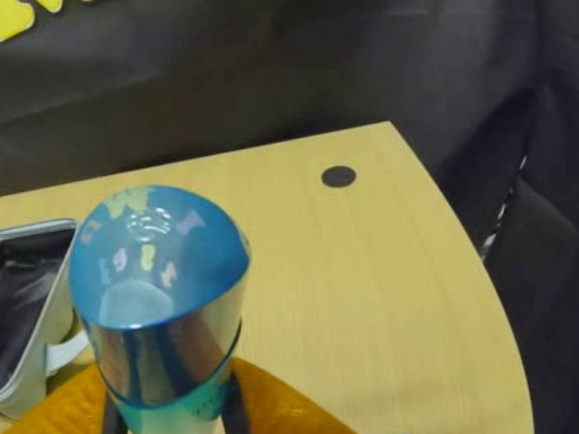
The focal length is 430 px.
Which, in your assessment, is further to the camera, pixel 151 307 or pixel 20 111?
pixel 20 111

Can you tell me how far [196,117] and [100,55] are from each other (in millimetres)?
219

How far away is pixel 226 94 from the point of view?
0.740 metres

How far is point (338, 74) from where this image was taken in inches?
29.31

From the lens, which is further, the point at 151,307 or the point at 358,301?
the point at 358,301

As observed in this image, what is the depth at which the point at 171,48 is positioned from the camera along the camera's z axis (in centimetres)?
66.4

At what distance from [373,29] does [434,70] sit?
0.158 metres

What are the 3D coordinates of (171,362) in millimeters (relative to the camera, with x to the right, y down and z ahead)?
(-22, 34, 81)

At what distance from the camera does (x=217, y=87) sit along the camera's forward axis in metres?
0.729

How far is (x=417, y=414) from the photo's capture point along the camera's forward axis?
0.356 meters

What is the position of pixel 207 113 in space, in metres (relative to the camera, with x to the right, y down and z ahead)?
(-0.145, -0.217, 0.764)

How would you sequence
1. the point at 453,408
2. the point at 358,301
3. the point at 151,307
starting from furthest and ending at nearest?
the point at 358,301 → the point at 453,408 → the point at 151,307

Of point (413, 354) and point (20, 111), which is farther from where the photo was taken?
point (20, 111)

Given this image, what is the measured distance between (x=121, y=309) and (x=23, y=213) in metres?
0.846

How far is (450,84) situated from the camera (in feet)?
2.585

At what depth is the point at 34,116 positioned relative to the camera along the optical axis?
0.703m

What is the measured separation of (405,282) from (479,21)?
1.967ft

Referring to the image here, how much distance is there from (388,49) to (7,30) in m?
0.696

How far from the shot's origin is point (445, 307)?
1.479 feet

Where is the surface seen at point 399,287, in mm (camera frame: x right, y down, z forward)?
(130, 90, 484)

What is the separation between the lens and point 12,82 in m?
0.647

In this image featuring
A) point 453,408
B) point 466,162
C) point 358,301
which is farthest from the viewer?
point 466,162
